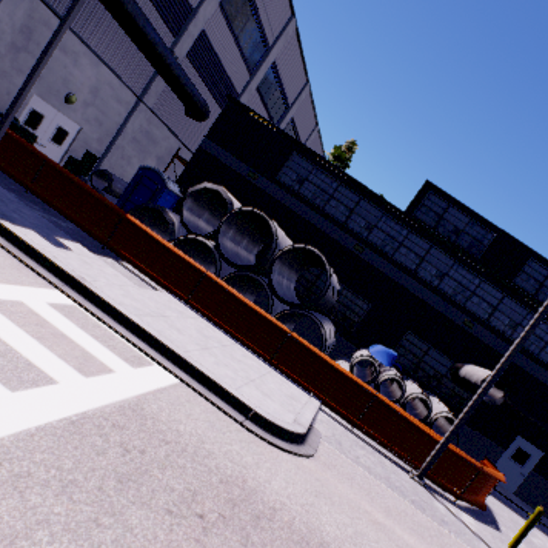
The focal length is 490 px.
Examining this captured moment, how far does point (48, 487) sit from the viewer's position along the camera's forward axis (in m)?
4.15

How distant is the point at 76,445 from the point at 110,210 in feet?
36.8

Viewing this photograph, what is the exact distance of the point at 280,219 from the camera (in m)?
23.5

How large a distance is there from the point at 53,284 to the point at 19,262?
75 cm

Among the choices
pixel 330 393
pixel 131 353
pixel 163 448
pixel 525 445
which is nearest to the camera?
pixel 163 448

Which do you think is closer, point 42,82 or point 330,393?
point 330,393

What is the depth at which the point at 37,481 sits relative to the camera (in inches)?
163

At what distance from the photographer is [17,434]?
4.59 m

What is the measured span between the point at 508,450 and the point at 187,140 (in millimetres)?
23605

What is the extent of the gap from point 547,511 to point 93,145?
26.8 meters

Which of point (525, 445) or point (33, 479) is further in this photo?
point (525, 445)

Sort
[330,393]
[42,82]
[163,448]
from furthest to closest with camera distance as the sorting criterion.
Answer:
1. [42,82]
2. [330,393]
3. [163,448]

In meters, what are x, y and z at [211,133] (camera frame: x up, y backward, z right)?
(6.44, -24.50, -2.86)

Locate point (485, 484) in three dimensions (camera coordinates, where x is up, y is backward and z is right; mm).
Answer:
(-6388, -13906, 6429)

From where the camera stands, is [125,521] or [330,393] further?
[330,393]

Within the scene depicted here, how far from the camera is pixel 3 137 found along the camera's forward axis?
1615 centimetres

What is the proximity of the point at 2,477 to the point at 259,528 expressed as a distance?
2.94m

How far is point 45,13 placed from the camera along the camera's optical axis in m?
17.3

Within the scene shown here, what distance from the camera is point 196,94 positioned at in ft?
80.3

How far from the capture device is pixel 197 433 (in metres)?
7.09

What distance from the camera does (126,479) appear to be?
4933mm

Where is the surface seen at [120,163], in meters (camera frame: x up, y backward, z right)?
(5.10, -25.12, -7.31)

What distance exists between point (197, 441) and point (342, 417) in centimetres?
741
